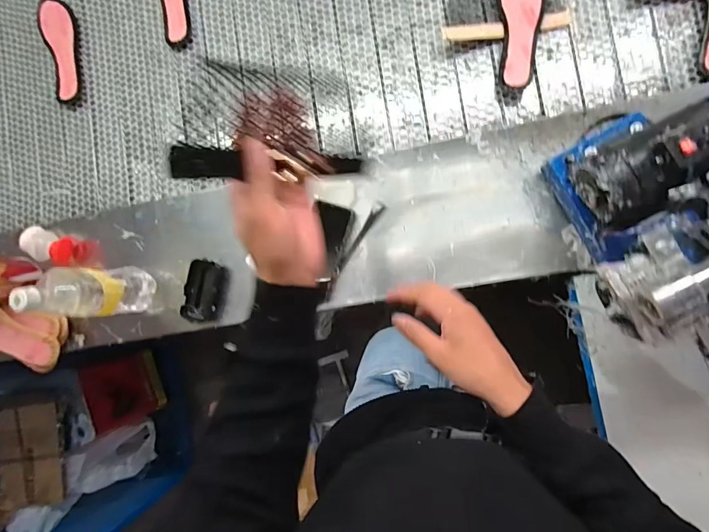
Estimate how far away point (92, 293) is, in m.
0.595
